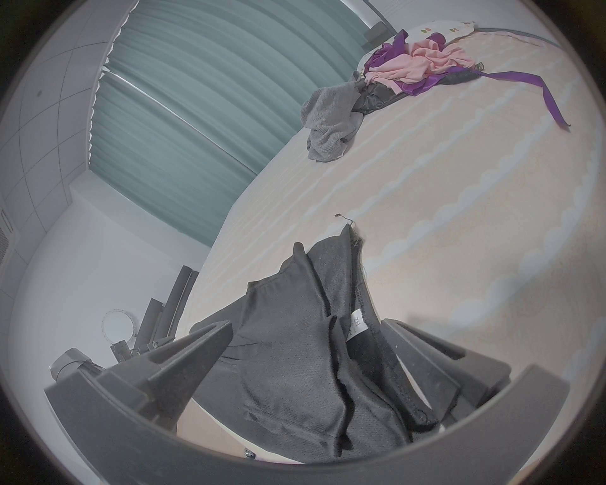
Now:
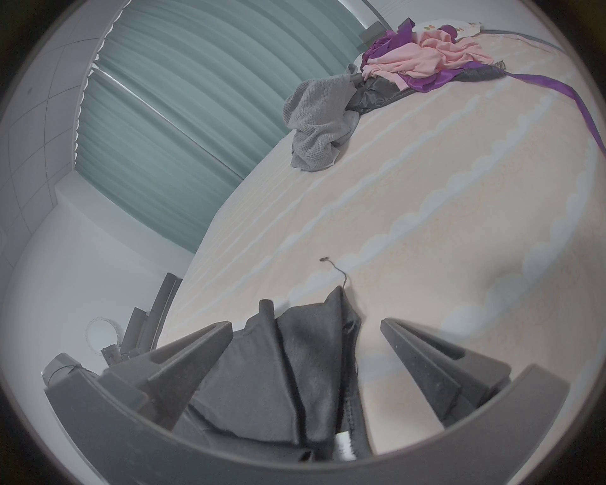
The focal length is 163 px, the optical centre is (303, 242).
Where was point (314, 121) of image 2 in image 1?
[326, 123]
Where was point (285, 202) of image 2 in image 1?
[305, 186]
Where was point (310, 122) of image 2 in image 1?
[323, 124]
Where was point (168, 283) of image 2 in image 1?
[183, 275]
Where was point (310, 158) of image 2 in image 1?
[324, 151]
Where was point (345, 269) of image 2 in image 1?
[351, 218]
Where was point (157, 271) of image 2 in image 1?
[173, 263]
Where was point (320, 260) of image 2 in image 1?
[334, 215]
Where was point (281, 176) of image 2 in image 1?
[298, 167]
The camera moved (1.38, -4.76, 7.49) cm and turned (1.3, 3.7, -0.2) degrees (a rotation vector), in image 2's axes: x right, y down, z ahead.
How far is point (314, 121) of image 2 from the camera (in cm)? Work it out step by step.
In image 1: (326, 123)
Lens distortion: too large to triangulate
Depth ~ 22.7 cm
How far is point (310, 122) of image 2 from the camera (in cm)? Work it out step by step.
In image 1: (323, 124)
Lens distortion: too large to triangulate
Depth ~ 22.6 cm
